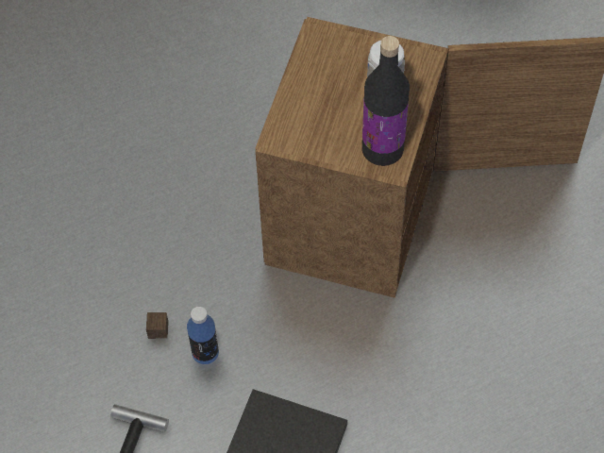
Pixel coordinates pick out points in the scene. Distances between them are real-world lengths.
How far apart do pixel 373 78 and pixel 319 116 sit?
246 mm

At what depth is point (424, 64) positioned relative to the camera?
2516 millimetres

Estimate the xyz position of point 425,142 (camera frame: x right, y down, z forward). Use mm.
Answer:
(246, -168, 2672)

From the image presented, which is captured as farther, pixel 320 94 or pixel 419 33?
pixel 419 33

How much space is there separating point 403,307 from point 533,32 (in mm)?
781

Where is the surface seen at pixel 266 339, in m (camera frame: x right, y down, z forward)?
(-0.071, 0.227, 2.691)

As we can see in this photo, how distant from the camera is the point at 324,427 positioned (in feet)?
8.410

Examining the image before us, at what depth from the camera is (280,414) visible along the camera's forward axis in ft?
8.456

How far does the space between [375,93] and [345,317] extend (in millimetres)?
627

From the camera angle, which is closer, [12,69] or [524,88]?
[524,88]

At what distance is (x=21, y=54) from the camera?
3.073 metres

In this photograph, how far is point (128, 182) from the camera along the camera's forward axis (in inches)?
113.71

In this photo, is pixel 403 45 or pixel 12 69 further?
pixel 12 69

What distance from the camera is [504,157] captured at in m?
2.857

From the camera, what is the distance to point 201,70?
9.980 feet

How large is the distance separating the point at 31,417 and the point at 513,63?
1160 millimetres

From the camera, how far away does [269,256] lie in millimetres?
2742
